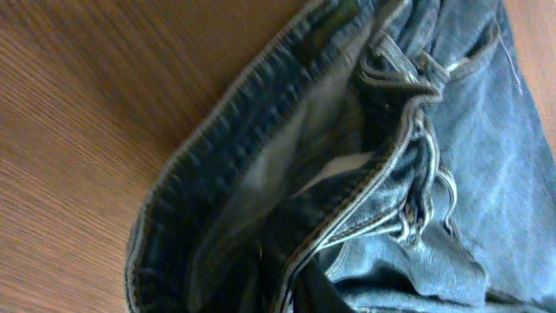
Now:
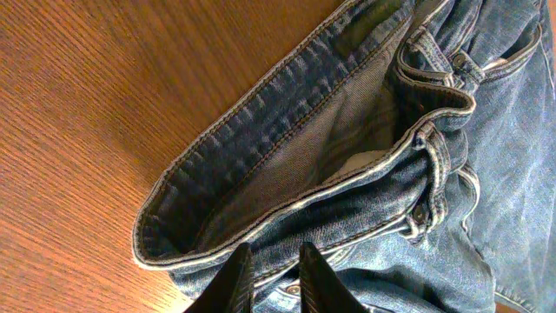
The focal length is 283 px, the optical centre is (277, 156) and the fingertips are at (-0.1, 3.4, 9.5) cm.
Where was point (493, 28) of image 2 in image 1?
[452, 29]
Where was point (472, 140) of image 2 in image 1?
[447, 139]
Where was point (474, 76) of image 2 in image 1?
[439, 75]
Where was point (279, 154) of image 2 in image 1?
[254, 167]
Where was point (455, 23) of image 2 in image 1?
[414, 26]
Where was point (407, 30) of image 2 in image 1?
[367, 35]
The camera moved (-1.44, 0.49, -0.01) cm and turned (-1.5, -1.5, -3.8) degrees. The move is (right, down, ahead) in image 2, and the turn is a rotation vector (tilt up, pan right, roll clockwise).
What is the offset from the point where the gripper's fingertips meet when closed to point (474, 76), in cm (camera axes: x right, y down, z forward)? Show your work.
In image 1: (439, 75)
Lens distortion: small
Without the rotation = (439, 75) rotated by (1.5, 1.5, 3.8) degrees = (456, 77)
Disparity in x = 456 - 474 = -18 px
Pixels from centre = 456 - 277 = 179 px
Depth = (focal length * move right - pixels from centre * move ahead) / disparity = (283 * (-1.44) - 179 * (-0.01)) / (-18) = (-407.52 - (-1.79)) / (-18) = -405.73 / (-18) = 22.5 cm
Right of the camera ~ 15.9 cm
Down from the camera ~ -6.5 cm
Offset = (right, down, depth) - fingertips = (15.9, -6.5, 22.5) - (-0.1, 3.4, 9.5) = (16.0, -9.9, 13.0) cm
Would the fingertips close on that exact spot? no
